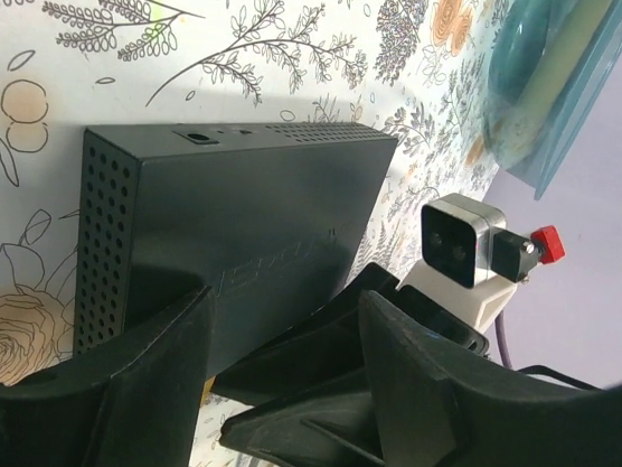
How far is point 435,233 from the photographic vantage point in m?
0.249

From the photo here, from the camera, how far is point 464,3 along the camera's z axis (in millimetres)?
294

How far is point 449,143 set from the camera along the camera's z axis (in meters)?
0.415

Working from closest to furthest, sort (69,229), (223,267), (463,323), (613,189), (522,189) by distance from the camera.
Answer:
(69,229), (223,267), (463,323), (613,189), (522,189)

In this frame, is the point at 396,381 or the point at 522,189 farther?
the point at 522,189

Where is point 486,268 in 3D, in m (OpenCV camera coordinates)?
(0.093, 0.019, 0.237)

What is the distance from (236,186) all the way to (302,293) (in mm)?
99

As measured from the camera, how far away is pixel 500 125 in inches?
19.68

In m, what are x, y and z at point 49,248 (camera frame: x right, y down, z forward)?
(-0.074, 0.004, 0.119)

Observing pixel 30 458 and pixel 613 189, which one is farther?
pixel 613 189

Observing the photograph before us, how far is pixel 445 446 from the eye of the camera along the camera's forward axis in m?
0.068

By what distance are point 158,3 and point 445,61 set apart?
0.244 m

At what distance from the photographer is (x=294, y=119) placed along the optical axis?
191mm

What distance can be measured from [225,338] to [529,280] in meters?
0.694

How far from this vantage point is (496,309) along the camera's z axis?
0.768ft

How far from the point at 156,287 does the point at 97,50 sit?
65 millimetres

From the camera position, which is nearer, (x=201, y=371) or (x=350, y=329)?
(x=201, y=371)

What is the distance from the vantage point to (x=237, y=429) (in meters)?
0.181

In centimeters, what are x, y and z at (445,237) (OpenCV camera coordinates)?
(7.3, 0.3, 24.3)

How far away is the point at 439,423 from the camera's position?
71mm

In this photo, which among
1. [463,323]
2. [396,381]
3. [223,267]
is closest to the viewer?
[396,381]

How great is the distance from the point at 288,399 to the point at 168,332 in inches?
4.30

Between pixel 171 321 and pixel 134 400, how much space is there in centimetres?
3.2
